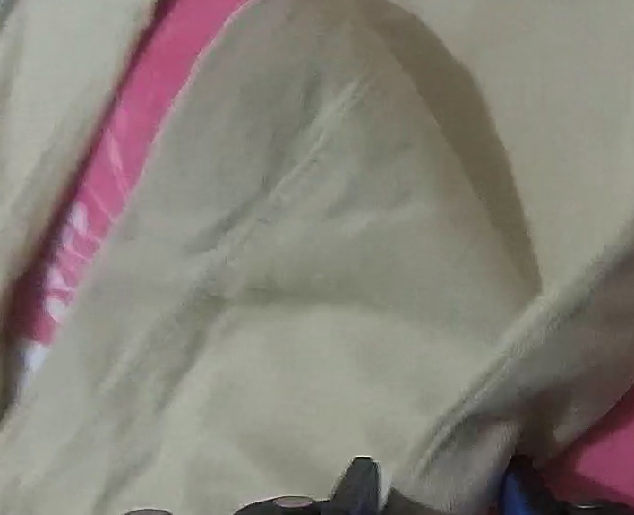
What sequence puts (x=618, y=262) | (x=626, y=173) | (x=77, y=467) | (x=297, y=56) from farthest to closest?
1. (x=77, y=467)
2. (x=297, y=56)
3. (x=626, y=173)
4. (x=618, y=262)

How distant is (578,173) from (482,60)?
0.04 metres

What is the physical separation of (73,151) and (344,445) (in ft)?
0.72

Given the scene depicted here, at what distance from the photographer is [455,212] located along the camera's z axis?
0.490ft

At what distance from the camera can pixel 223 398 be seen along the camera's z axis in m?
0.20

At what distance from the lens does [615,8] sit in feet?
0.50

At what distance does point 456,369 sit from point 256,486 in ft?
0.23

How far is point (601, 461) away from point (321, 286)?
8.4 centimetres

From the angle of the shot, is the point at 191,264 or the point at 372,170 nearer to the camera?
the point at 372,170

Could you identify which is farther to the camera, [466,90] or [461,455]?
[466,90]

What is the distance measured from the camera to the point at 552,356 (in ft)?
0.40

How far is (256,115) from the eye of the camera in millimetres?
182

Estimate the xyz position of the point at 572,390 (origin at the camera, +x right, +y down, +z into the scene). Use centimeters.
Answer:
(5.1, 2.7, 12.5)

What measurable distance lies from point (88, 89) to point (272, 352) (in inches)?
7.65

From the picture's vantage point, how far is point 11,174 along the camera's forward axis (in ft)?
1.10

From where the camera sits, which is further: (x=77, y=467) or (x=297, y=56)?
(x=77, y=467)

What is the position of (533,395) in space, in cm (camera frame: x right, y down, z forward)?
(4.2, 2.7, 12.6)

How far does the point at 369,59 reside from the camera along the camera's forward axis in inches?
6.44

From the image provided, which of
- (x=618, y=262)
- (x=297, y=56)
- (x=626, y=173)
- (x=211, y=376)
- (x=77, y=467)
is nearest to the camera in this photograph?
(x=618, y=262)

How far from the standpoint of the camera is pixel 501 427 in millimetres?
127

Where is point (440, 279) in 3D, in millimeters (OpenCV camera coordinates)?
(28, 5, 149)

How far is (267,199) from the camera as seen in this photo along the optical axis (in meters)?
0.19

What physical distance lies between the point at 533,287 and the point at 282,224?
0.07 metres
